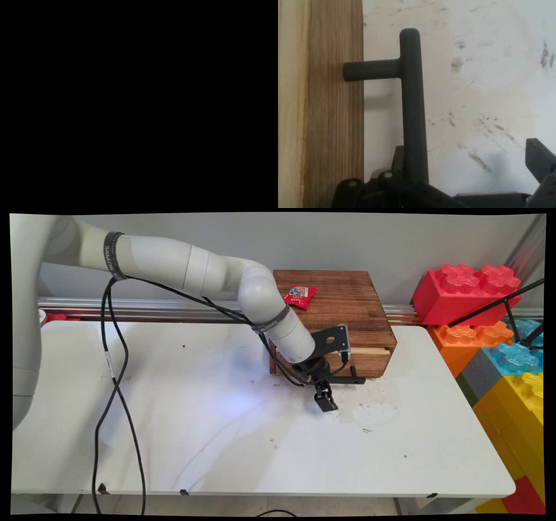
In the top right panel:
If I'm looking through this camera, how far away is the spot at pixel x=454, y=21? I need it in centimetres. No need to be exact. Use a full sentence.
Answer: The distance from the camera to the spot at pixel x=454, y=21 is 26 cm.
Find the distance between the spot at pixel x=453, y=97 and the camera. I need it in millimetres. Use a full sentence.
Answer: The spot at pixel x=453, y=97 has a depth from the camera of 247 mm.
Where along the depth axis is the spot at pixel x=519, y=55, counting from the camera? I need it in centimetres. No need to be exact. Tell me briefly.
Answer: The spot at pixel x=519, y=55 sits 25 cm from the camera.
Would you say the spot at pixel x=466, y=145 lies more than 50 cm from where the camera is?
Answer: no
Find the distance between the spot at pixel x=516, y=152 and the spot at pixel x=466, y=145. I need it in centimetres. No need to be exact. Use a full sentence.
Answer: The direct distance between the spot at pixel x=516, y=152 and the spot at pixel x=466, y=145 works out to 4 cm.
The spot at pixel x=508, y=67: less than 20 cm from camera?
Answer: no
